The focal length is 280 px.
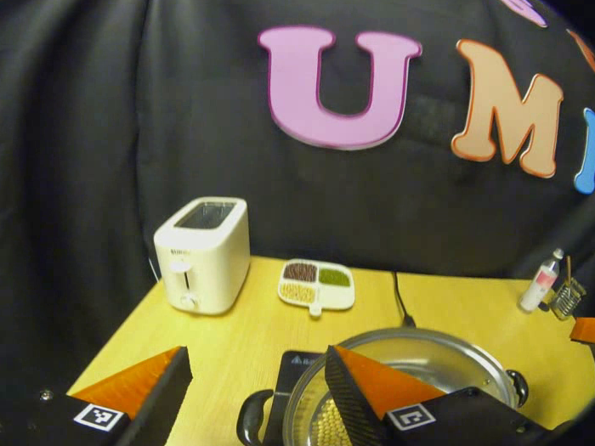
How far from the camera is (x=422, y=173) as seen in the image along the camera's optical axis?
1.704 ft

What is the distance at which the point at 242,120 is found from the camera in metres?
0.517

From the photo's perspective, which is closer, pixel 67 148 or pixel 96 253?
pixel 67 148

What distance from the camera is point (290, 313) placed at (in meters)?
0.465

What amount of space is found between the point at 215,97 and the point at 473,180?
589 mm

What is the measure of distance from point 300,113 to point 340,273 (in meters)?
0.382

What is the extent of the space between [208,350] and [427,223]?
528 mm

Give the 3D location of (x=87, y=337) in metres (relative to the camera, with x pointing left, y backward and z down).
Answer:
(0.518, -0.474, 0.328)

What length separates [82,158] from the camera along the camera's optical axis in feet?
1.368

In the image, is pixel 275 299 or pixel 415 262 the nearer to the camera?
pixel 275 299

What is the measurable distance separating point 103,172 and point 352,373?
0.616m

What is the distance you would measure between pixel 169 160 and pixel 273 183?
24.8 centimetres

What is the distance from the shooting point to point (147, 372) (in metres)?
0.092

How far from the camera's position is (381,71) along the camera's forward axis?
1.417ft

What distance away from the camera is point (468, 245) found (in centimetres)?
58.6

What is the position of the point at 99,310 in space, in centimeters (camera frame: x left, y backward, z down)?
(48.8, -51.1, 24.6)

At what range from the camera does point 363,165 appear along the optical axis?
531 mm

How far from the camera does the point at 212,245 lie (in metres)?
0.371

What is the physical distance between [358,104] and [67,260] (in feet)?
2.313

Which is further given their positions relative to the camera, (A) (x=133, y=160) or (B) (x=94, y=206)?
(A) (x=133, y=160)

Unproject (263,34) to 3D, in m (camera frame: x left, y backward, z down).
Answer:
(0.048, -0.425, -0.439)
